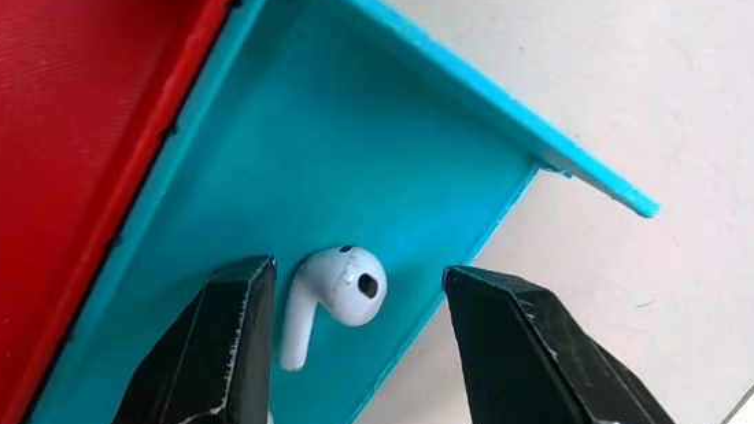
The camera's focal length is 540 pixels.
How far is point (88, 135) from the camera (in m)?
0.082
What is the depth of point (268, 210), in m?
0.100
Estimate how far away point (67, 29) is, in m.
0.075
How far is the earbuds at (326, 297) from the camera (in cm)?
11.1
